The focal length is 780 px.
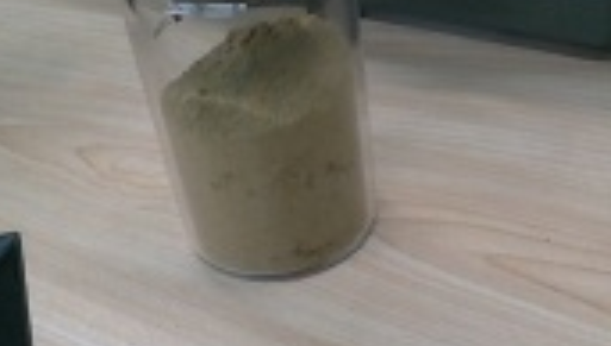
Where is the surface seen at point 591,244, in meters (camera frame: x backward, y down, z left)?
(-0.200, 0.019, -0.074)

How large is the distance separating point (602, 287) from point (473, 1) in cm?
14.1

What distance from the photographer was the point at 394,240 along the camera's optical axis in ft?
0.696

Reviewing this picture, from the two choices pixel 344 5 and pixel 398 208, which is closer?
pixel 344 5

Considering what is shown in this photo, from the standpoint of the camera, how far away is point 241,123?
17.9 centimetres

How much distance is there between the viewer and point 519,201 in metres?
0.219

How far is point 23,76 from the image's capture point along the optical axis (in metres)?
0.345

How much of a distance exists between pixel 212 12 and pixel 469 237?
0.093 metres

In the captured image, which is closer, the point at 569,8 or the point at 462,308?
the point at 462,308

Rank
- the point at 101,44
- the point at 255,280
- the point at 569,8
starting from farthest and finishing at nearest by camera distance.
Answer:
the point at 101,44 > the point at 569,8 > the point at 255,280

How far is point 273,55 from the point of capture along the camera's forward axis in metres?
0.172

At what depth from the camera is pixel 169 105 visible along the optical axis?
0.182m

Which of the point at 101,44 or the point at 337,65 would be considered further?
the point at 101,44

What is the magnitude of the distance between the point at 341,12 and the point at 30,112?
18.0 cm

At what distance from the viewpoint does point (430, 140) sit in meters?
0.252

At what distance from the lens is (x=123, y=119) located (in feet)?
0.972

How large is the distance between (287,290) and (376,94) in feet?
0.345

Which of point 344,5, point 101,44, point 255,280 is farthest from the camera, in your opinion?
point 101,44

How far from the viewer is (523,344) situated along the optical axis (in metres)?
0.175

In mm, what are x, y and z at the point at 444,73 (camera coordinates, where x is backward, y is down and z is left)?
(-289, -37, -52)

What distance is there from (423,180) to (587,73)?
0.083 m

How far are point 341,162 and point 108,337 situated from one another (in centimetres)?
7.4

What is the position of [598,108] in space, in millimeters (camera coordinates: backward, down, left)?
(-253, -21, -95)
